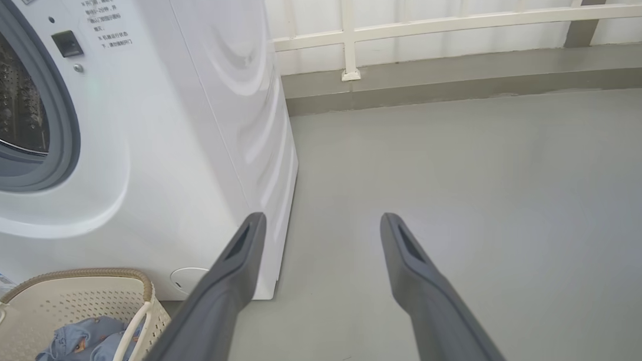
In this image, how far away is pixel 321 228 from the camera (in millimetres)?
657

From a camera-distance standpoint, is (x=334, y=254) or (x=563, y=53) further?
(x=563, y=53)

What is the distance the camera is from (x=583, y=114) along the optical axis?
0.871m

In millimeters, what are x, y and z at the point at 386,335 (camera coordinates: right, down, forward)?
(103, 246, 464)

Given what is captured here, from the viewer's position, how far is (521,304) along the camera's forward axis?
473 millimetres

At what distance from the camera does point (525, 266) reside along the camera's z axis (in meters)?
0.522

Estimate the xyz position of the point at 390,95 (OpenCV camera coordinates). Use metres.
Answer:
(0.245, -0.301, 1.028)

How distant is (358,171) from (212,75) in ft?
1.759

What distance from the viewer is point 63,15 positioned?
23.2 centimetres

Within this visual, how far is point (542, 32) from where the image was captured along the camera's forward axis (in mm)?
1076

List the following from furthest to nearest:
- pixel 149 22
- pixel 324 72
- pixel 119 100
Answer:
1. pixel 324 72
2. pixel 119 100
3. pixel 149 22

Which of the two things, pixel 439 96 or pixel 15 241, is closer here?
pixel 15 241

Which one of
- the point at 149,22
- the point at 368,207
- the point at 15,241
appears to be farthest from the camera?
the point at 368,207

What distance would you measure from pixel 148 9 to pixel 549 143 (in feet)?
3.094

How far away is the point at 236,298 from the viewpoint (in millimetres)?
74

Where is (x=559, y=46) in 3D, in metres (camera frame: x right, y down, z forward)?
(0.931, -0.521, 1.102)

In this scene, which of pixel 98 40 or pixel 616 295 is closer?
pixel 98 40

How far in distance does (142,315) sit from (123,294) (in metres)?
0.145

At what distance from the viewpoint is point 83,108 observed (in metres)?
0.293

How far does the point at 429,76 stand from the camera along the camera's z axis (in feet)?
3.420

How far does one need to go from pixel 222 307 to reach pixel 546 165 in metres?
0.880

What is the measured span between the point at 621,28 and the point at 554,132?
0.632 m

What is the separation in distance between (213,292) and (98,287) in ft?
1.853
